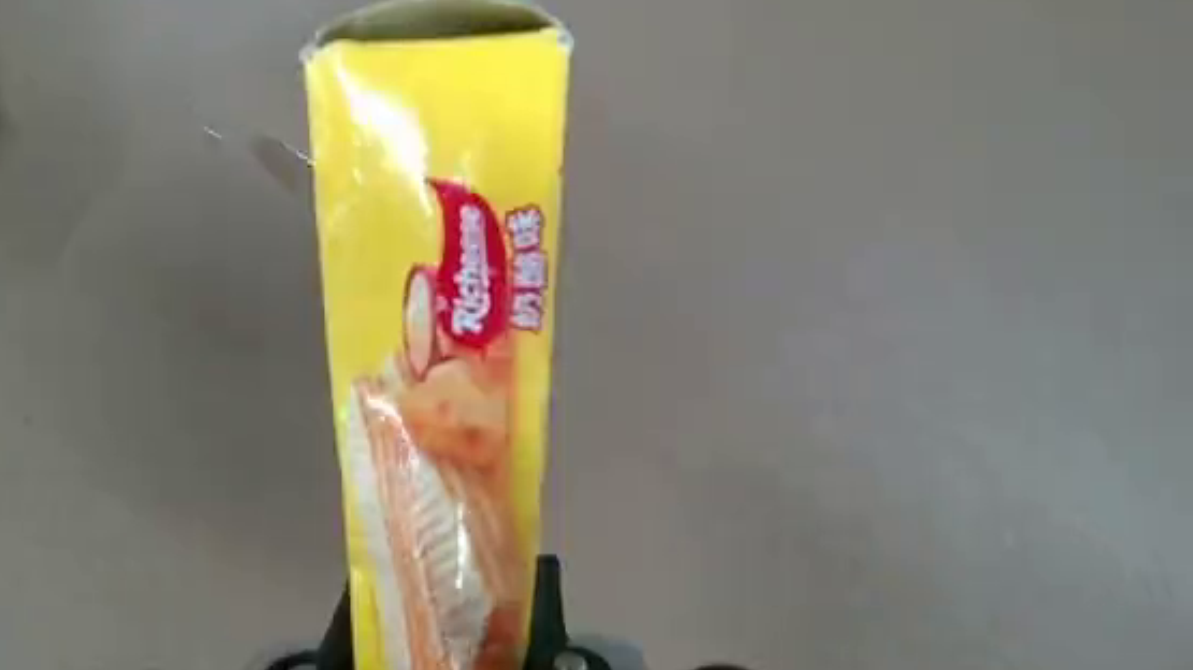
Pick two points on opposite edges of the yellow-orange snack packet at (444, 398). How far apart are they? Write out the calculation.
Real span ~ 2.5 cm
Edges: (334, 398), (547, 398)
Span in pixels = 547 - 334 = 213 px
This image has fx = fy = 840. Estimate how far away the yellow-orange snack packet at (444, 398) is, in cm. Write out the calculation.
Distance from the camera = focal length * real span / span in pixels = 840 * 2.5 / 213 = 9.9 cm
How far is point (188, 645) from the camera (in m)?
0.478
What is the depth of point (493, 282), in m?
0.094
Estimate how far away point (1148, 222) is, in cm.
42.0
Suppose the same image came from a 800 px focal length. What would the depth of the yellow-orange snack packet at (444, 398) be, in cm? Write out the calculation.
Distance from the camera = focal length * real span / span in pixels = 800 * 2.5 / 213 = 9.4 cm
